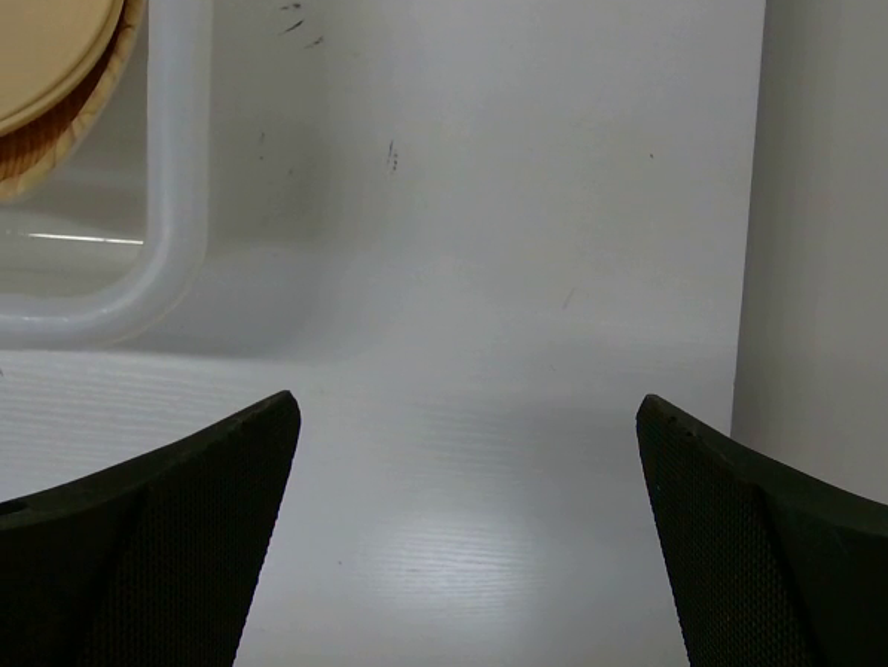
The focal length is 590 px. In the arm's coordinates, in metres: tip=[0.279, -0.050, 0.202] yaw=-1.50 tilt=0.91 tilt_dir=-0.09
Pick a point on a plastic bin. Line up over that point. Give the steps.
Plastic bin: at (94, 271)
Going straight down, the gripper lands at: (413, 370)
Gap right in the image ≈ -0.167 m
Gap up in the image ≈ 0.052 m
Image right, in the arm's axes = (cos(yaw), sin(yaw)) = (cos(-1.50), sin(-1.50)) = (0.071, -0.997)
Image up, in the arm's axes = (-sin(yaw), cos(yaw)) = (0.997, 0.071)
Move = gap right * image right + gap up * image up = -0.167 * (0.071, -0.997) + 0.052 * (0.997, 0.071) = (0.040, 0.170) m
Goal = tip + move = (0.279, -0.050) + (0.040, 0.170) = (0.319, 0.120) m
Distance to move = sqrt(0.040^2 + 0.170^2) = 0.175 m
Lined up to begin with (within 0.02 m)? 0.175 >= 0.02, so no
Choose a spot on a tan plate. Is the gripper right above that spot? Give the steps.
Tan plate: at (57, 30)
Going straight down, the gripper lands at: (413, 370)
Gap right in the image ≈ -0.160 m
Gap up in the image ≈ 0.152 m
Image right, in the arm's axes = (cos(yaw), sin(yaw)) = (cos(-1.50), sin(-1.50)) = (0.071, -0.997)
Image up, in the arm's axes = (-sin(yaw), cos(yaw)) = (0.997, 0.071)
Move = gap right * image right + gap up * image up = -0.160 * (0.071, -0.997) + 0.152 * (0.997, 0.071) = (0.140, 0.170) m
Goal = tip + move = (0.279, -0.050) + (0.140, 0.170) = (0.419, 0.120) m
Distance to move = sqrt(0.140^2 + 0.170^2) = 0.220 m
Lined up (within 0.02 m)? 0.220 >= 0.02, so no
